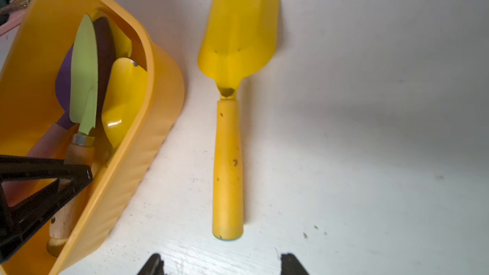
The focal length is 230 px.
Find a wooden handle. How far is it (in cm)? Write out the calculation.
Pixel: (229, 176)
Endpoints: (214, 169), (242, 169)
Size in pixels = 242 - 214 = 28 px
Actual size ~ 2.1 cm
Depth = focal length * actual size / size in pixels = 230 * 2.1 / 28 = 17.2 cm
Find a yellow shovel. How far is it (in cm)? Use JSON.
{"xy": [238, 48], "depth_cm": 17.0}
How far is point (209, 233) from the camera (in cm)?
20.6
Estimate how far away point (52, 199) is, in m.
0.18
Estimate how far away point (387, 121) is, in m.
0.16
